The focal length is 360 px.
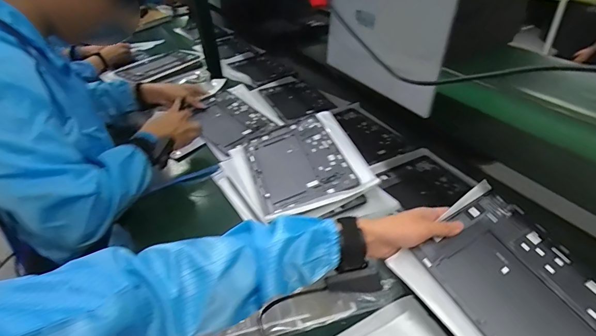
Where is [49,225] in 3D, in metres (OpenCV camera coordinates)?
(-0.380, 0.087, 0.544)

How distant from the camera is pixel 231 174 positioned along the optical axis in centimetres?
75.6

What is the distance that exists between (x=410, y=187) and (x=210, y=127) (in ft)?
1.787

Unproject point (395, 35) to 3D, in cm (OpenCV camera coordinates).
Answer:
(24.9, -33.8, 91.2)

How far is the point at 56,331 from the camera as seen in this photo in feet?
0.827

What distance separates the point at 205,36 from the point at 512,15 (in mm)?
996

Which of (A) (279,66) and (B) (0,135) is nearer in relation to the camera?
(B) (0,135)

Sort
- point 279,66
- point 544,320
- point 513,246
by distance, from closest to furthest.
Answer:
point 544,320 → point 513,246 → point 279,66

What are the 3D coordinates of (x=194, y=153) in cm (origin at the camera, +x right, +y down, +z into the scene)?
(-25.4, -3.5, 87.3)

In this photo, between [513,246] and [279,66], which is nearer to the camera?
[513,246]

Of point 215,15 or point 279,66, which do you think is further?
point 215,15

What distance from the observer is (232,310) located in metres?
0.406

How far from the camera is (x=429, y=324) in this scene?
1.561 feet

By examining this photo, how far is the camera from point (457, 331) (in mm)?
407

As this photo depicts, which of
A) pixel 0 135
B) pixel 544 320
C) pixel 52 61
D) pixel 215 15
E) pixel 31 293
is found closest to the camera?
pixel 31 293

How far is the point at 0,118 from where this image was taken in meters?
0.510

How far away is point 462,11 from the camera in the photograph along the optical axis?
42.60 inches

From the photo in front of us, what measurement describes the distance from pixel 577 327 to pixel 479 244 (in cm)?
12.7

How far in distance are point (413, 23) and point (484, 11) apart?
38.8 cm

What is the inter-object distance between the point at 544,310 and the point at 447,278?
10.6cm

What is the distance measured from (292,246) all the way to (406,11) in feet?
2.317

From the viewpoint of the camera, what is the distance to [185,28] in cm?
184.6

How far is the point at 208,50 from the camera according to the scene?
1188mm
